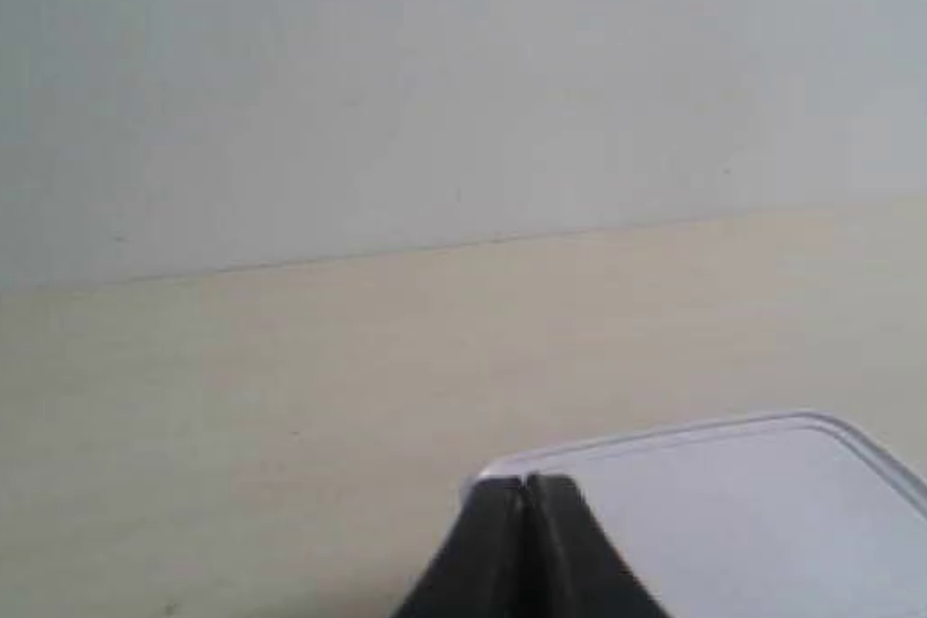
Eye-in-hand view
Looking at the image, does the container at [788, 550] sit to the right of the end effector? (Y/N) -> Y
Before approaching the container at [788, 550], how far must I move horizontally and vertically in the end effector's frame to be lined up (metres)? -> right by 0.096 and down by 0.122
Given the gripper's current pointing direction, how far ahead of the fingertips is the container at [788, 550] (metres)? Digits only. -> 0.166
